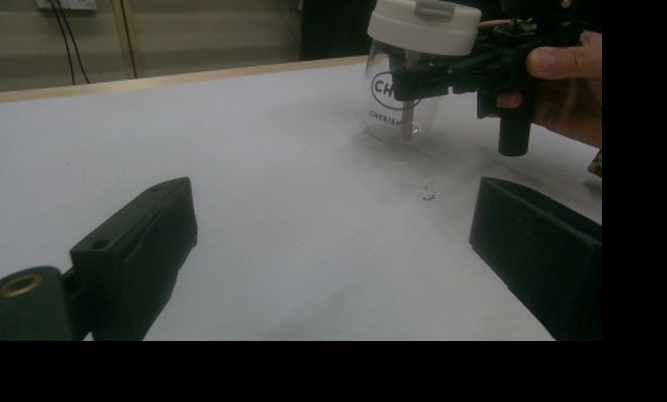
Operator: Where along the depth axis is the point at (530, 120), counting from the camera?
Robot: approximately 25.6 centimeters
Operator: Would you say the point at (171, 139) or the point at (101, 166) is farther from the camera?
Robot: the point at (171, 139)
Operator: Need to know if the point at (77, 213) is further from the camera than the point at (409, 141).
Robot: no
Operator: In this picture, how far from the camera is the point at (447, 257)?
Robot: approximately 19.3 centimeters
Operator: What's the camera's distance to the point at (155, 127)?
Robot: approximately 29.1 centimeters
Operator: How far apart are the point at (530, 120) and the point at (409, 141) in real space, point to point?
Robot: approximately 9.8 centimeters
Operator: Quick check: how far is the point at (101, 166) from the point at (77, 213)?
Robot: approximately 5.3 centimeters
